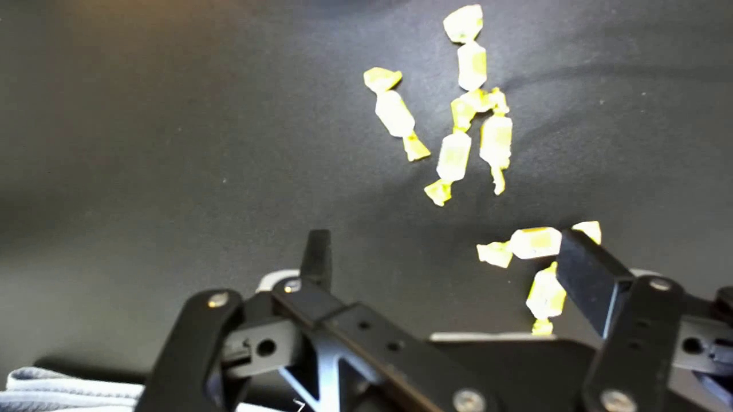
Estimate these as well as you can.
Is the distance from the camera to the spot at pixel <300, 60> smaller than the distance from the camera to the folded blue towel at pixel <69, 392>? Return a boolean.
=> True
Tell me the distance from the viewpoint to the spot at pixel <138, 206>.
=> Its depth is about 28.9 centimeters.
Is the black table at pixel <200, 171> nearer to the camera than the spot at pixel <508, 344>, or the other way round?
=> Should be the spot at pixel <508, 344>.
how far away is the spot at pixel <85, 167> from the camera in this shot
=> 29.4 centimeters or so.
